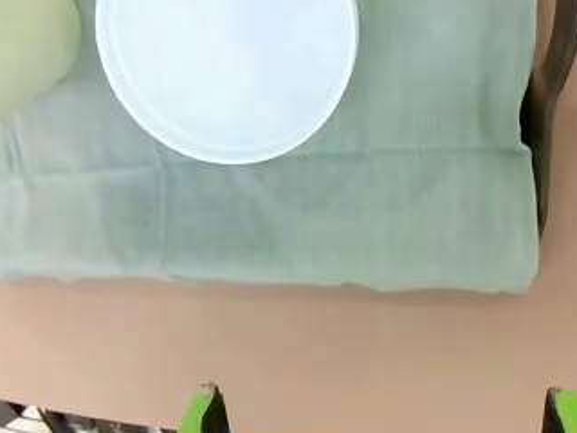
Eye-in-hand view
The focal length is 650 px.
> is the surface at (105, 98) behind the surface at (437, 62) depth-wise
(yes/no)
yes
> Out of the surface at (426, 426) and the surface at (484, 231), which is closer in?
That's the surface at (484, 231).
> From this vantage point, how far off is the surface at (53, 98) (centimetres)?
That's 35.7 cm.
> The surface at (384, 291) — depth (centimetres)?
36.5 cm from the camera.
